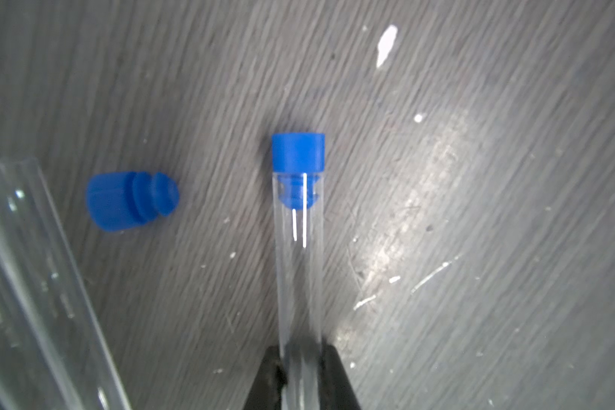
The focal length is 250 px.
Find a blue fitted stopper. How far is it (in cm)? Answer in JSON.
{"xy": [298, 150], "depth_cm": 7.0}
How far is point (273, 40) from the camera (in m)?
0.074
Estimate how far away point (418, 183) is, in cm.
8.4
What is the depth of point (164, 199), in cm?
7.4
